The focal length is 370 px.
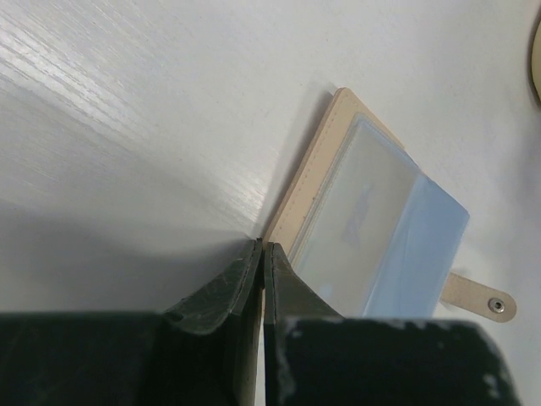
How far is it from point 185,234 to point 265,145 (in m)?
0.05

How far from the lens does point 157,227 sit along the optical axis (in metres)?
0.13

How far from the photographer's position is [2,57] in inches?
3.75

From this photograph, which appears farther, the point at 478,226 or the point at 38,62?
the point at 478,226

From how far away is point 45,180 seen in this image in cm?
10.5

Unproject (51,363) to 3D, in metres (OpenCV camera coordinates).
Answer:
(-0.019, 0.014, 0.031)

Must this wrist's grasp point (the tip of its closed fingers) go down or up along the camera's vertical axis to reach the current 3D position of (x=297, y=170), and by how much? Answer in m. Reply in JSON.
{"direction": "up", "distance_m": 0.032}

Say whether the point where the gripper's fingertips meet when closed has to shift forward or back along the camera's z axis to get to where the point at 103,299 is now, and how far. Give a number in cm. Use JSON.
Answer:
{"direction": "back", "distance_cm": 3.0}

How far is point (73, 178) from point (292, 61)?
0.09m

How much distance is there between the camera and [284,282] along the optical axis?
9.8 centimetres

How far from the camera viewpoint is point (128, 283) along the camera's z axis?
0.407 ft

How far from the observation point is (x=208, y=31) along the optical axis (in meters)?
0.13

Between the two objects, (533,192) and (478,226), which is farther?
(533,192)

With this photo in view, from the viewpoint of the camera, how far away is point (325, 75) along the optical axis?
0.16 meters

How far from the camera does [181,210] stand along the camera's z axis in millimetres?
132

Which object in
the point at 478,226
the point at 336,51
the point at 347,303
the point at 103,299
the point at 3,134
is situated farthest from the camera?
the point at 478,226

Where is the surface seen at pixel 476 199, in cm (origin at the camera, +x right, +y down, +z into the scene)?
(15.5, -0.3, 27.1)

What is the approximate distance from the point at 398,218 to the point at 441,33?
0.11 metres

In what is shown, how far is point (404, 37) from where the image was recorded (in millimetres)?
191

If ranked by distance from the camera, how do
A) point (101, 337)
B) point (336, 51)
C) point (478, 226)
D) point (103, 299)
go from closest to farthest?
point (101, 337), point (103, 299), point (336, 51), point (478, 226)

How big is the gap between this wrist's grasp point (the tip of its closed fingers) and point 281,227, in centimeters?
1.2

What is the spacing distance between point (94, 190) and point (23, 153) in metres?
0.02

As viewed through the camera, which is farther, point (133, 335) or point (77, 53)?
point (77, 53)

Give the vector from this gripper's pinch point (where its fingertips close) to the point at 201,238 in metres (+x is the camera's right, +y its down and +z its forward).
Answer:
(-0.024, -0.005, -0.011)

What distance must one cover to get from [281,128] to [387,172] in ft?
0.24

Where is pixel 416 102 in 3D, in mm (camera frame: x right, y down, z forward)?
(82, -57, 205)

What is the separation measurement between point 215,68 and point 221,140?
0.03m
